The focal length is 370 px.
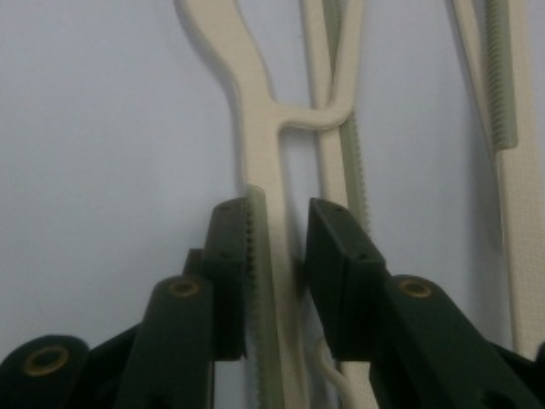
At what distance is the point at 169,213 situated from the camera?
110 mm

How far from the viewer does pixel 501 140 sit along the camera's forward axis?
5.06 inches

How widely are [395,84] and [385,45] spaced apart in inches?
0.64

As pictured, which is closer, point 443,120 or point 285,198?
point 285,198

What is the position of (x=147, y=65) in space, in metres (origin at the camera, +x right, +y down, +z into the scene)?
(-0.043, -0.048, 0.123)

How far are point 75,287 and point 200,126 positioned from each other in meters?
0.06

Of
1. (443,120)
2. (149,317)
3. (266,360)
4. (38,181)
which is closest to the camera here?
(149,317)

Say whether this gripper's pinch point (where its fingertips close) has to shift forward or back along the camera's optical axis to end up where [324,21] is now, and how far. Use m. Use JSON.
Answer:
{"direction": "forward", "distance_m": 0.022}

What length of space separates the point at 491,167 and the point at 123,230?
11.9 centimetres

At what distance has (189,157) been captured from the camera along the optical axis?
0.380 feet

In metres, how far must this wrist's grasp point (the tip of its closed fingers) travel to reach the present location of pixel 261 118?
0.04

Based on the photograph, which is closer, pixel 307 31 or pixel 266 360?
pixel 266 360

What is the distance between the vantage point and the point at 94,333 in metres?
0.10

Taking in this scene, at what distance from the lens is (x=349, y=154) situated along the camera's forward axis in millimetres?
121

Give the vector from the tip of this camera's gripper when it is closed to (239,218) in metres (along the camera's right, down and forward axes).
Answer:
(-0.007, -0.005, -0.027)

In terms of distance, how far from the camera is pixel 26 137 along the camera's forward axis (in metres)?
0.11

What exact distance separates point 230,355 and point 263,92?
0.271 ft

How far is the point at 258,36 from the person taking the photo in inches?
5.16

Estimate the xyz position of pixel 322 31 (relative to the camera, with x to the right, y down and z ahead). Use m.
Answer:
(0.018, -0.062, 0.134)

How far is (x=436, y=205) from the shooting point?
120 mm

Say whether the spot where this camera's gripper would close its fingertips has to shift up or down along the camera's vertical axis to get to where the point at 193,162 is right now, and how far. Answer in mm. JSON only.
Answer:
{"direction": "up", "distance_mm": 22}

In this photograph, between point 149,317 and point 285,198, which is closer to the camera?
point 149,317

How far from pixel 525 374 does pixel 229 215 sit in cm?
6.2

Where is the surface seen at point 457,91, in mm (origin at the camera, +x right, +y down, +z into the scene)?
(64, -40, 134)

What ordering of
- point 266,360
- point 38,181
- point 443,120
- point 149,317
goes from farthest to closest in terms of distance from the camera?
point 443,120
point 38,181
point 266,360
point 149,317

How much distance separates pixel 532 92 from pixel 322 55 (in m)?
0.07

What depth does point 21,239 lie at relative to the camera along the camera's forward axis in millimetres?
102
